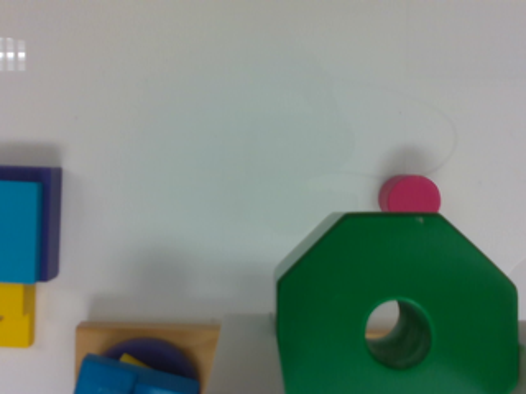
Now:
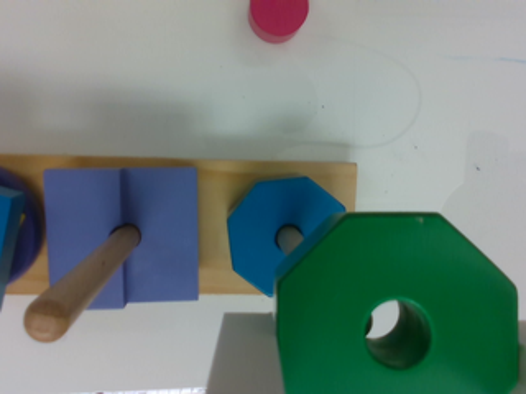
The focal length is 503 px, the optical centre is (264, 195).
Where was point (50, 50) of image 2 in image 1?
[204, 231]
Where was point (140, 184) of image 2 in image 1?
hidden
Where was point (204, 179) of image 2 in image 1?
hidden
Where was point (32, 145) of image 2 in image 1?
[186, 313]
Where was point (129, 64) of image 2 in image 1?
[271, 242]
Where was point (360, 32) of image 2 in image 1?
[480, 212]
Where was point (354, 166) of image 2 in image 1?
hidden
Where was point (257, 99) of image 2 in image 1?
hidden
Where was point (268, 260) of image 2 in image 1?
out of view
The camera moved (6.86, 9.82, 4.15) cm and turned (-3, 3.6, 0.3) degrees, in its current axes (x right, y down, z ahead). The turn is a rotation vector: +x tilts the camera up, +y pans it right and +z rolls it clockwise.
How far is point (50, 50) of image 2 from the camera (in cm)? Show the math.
Match in image 1: (204, 231)
Lens distortion: small
Without the rotation = (204, 231) rotated by (3, -3.6, -0.3) degrees = (172, 205)
Disparity in y = 205 - 50 = 155 px
Pixels from centre = 205 - 195 = 10 px
Depth = (focal length × move down - pixels from centre × move ahead) / disparity = (503 × 9.82 - 10 × 4.15) / 155 = (4939.46 - 41.5) / 155 = 4897.96 / 155 = 31.6 cm
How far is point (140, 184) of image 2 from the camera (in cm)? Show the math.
Match in image 1: hidden, so can't triangulate
Estimated depth ≈ 27.9 cm
